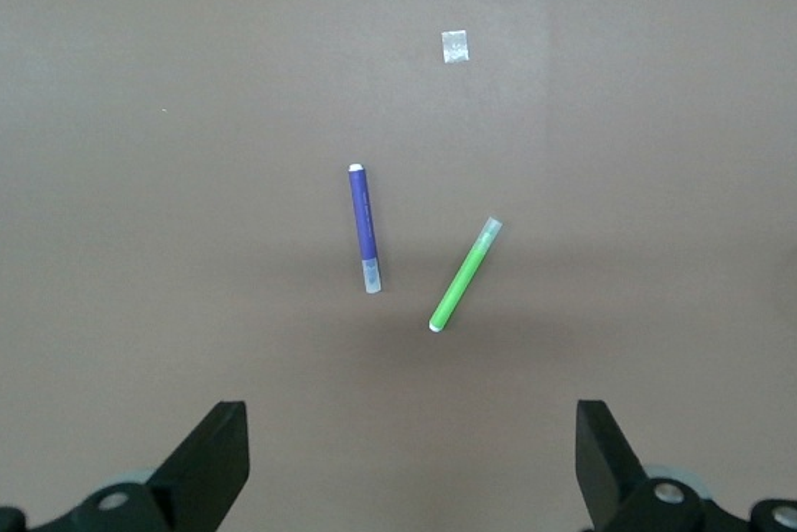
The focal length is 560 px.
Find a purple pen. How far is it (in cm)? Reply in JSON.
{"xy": [355, 171], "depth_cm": 55.5}
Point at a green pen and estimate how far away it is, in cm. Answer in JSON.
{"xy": [467, 269], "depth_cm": 55.7}
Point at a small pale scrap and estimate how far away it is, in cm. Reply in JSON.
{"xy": [454, 39], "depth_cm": 54.2}
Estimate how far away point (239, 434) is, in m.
0.14
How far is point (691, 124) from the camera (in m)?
0.55
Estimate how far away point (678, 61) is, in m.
0.54
